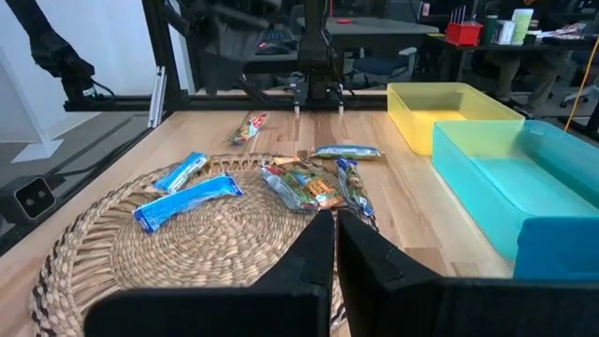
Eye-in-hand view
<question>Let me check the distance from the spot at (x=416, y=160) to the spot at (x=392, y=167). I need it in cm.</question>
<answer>About 5.5 cm, straight-line.</answer>
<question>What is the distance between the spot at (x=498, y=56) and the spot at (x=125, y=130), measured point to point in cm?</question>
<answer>They're about 266.0 cm apart.</answer>
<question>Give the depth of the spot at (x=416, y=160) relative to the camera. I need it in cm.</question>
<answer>I'd estimate 52.3 cm.</answer>
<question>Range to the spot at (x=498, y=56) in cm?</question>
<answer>The spot at (x=498, y=56) sits about 229.2 cm away.</answer>
